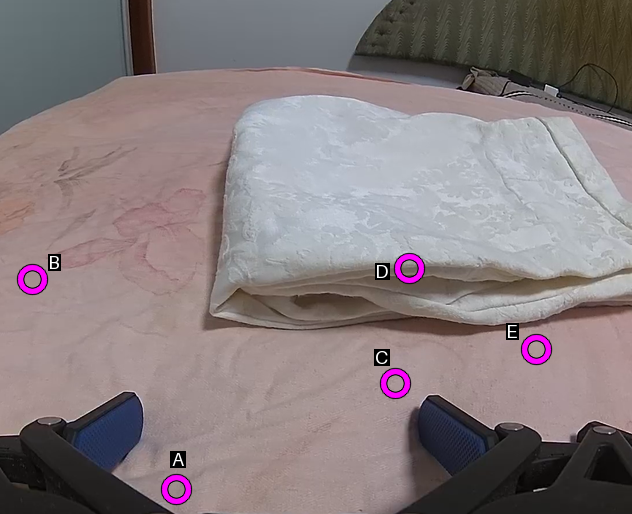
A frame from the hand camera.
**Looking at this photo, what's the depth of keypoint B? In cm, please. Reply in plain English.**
Roughly 18.0 cm.

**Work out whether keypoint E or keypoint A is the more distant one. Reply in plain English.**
Farther: keypoint E

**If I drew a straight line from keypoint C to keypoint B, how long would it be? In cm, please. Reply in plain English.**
roughly 17.5 cm

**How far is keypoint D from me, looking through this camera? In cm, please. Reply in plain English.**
15.5 cm from the camera.

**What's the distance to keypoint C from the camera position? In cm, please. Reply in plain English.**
Its depth is about 15.1 cm.

